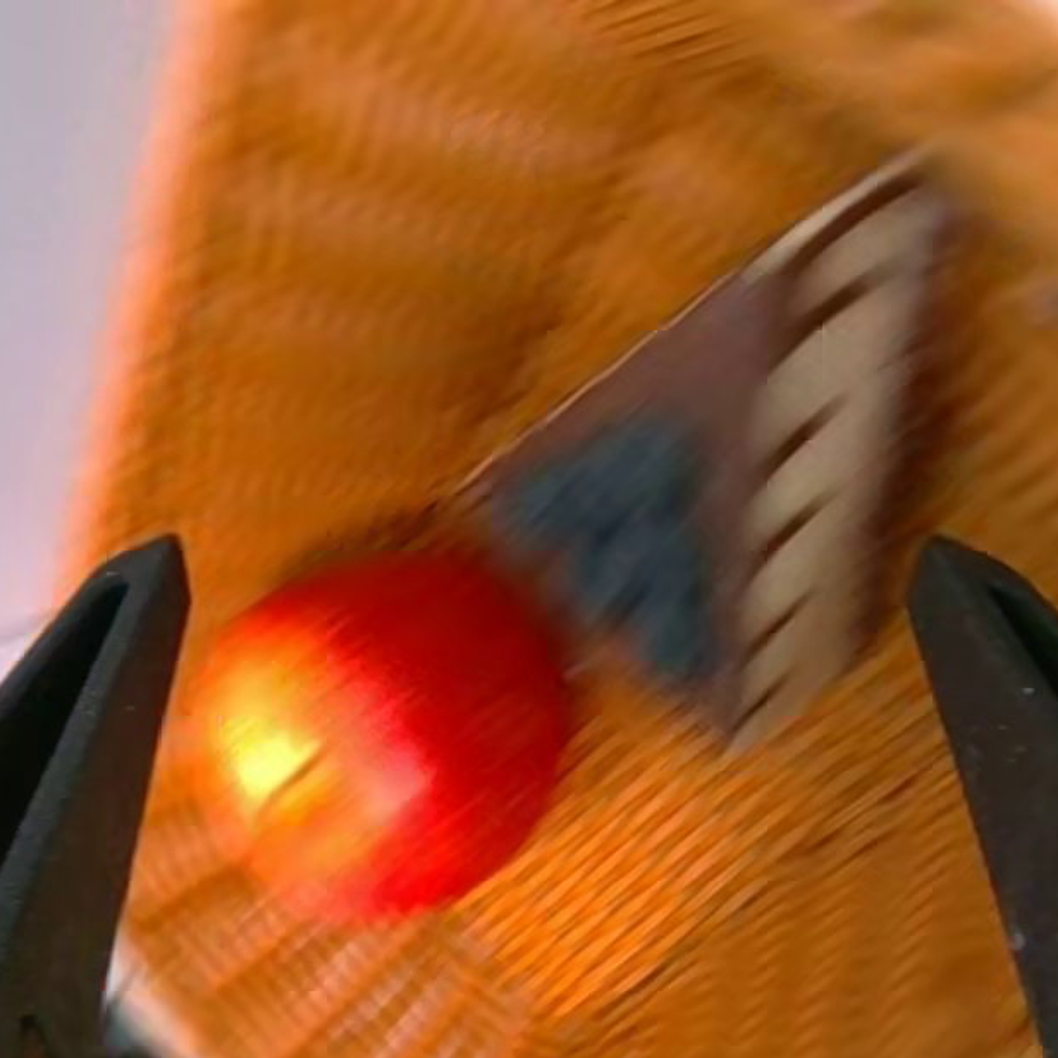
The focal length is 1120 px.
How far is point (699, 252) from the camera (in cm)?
22.0
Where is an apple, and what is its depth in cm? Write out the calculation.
Pixel: (379, 694)
Edge pixels: (346, 565), (425, 907)
Size in pixels = sqrt((425 - 346)^2 + (907 - 565)^2) = 351 px
True size: about 7.6 cm
Distance = focal length * true size / size in pixels = 1120 * 7.6 / 351 = 24.3 cm
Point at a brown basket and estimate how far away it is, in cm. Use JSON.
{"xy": [692, 1029], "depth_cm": 24.7}
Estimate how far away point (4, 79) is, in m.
0.268
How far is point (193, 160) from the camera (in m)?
0.196
